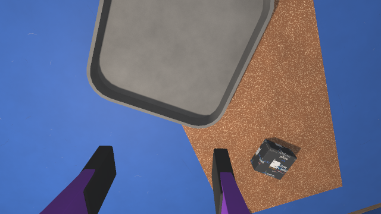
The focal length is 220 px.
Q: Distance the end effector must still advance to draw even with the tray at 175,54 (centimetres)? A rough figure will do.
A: 30
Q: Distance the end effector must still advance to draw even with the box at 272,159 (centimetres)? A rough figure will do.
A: 28
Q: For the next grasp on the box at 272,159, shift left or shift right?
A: right
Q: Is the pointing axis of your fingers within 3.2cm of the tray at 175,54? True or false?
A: true
